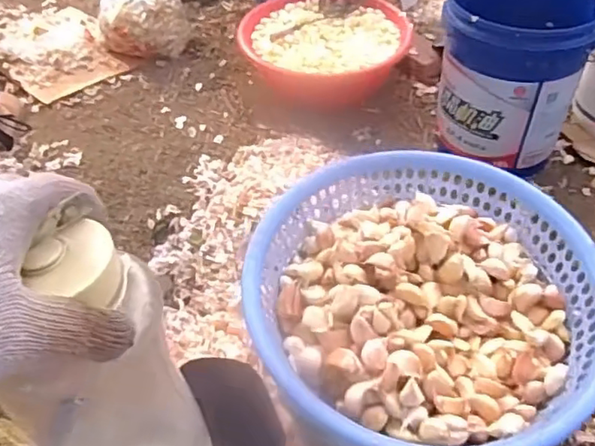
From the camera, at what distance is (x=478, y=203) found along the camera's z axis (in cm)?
68.6

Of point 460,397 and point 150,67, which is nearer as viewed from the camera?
point 460,397

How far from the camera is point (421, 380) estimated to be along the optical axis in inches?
21.35

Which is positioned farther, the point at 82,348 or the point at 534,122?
the point at 534,122

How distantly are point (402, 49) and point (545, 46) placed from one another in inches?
18.07

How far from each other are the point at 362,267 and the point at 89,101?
117.6 cm

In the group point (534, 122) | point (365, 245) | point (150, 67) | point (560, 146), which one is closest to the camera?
point (365, 245)

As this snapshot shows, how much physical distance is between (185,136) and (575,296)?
41.36 inches

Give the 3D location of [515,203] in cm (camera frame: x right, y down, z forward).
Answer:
(24.5, -2.3, 65.8)

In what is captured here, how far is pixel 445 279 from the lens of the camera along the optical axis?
24.05 inches

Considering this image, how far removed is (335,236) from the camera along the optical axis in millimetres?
658

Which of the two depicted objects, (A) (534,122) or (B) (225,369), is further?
(A) (534,122)

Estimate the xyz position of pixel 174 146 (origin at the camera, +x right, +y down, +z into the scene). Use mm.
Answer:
(-299, -190, 1415)

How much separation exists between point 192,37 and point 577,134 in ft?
3.658

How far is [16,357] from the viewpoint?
0.770 feet

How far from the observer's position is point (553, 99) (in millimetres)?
1155

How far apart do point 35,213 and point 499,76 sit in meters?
1.036

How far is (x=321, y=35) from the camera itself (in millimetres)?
1523

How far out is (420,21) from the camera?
1818 millimetres

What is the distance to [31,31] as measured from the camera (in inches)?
66.90

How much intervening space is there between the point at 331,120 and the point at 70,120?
2.190 feet

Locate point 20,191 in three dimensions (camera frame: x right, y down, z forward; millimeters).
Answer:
(-125, -15, 263)

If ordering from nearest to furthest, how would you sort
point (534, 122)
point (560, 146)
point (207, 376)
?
point (207, 376) → point (534, 122) → point (560, 146)
